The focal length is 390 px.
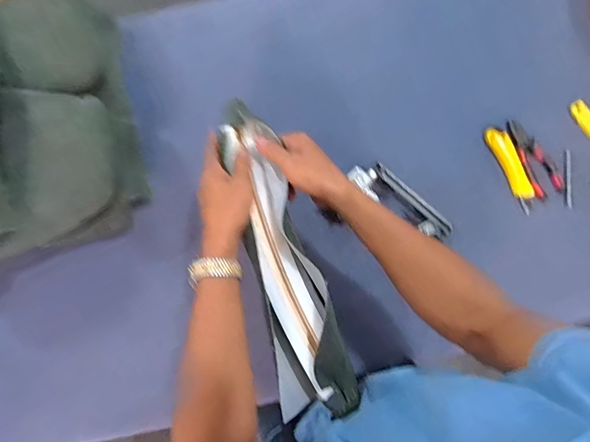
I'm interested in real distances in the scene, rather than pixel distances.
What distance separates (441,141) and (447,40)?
0.685 ft

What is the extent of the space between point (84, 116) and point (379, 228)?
504mm

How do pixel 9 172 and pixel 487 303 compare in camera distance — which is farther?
pixel 9 172

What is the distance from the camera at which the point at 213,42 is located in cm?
85.5

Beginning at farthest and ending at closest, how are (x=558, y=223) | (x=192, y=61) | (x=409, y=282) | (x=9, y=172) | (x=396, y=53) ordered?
(x=192, y=61) → (x=396, y=53) → (x=558, y=223) → (x=9, y=172) → (x=409, y=282)

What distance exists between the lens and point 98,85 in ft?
2.165

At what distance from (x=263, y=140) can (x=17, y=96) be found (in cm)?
42.5

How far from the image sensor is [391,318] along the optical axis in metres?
0.656

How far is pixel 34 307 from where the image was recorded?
2.311 ft

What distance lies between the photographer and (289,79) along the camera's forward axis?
2.727 feet

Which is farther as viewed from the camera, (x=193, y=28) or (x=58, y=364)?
(x=193, y=28)

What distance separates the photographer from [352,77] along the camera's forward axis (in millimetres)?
793

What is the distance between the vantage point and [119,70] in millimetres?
700

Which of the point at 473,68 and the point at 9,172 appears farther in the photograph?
the point at 473,68

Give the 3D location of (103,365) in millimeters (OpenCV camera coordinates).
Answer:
(-362, 273, 752)

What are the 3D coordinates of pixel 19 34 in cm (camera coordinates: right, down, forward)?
(-44.2, -30.0, 64.2)

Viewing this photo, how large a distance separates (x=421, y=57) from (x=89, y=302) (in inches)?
31.06

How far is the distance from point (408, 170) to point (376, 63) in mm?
222

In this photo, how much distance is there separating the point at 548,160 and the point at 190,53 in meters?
0.741

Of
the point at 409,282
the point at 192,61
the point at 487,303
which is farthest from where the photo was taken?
the point at 192,61

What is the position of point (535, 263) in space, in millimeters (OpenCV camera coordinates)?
(427, 75, 692)

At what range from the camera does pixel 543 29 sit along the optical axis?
72.9 cm

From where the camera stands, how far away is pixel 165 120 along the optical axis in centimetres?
85.0
